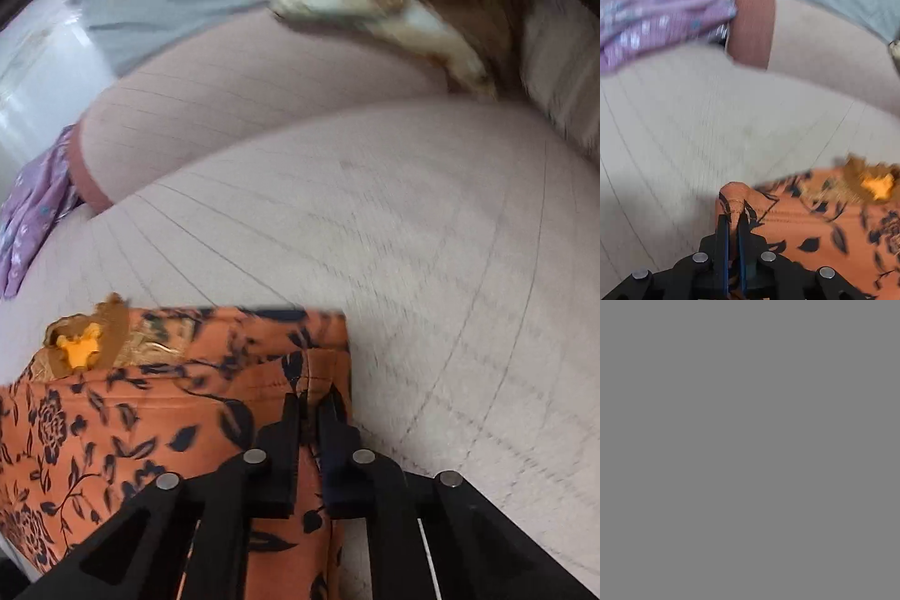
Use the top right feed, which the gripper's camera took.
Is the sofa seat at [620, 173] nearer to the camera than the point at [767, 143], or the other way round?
the sofa seat at [620, 173]
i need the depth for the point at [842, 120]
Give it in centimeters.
33.9 centimeters
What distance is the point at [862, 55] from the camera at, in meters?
0.421 meters
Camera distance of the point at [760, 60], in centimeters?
42.1 centimeters
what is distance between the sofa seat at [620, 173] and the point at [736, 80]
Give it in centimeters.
26.0 centimeters
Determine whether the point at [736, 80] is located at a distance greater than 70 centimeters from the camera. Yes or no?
no
